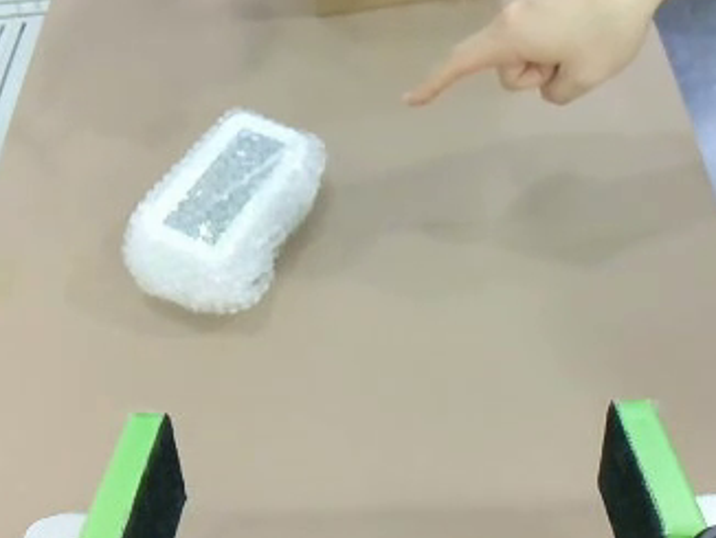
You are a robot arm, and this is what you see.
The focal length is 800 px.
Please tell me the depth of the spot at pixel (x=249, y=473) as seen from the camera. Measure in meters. 0.503 m.
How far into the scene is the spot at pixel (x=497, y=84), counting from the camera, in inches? 26.3 in.
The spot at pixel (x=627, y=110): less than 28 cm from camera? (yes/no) No.
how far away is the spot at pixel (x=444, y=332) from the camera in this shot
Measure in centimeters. 55.0 cm.
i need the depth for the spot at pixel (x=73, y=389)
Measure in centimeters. 53.3 cm.
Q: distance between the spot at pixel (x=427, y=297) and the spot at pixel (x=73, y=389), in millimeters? 257 mm.
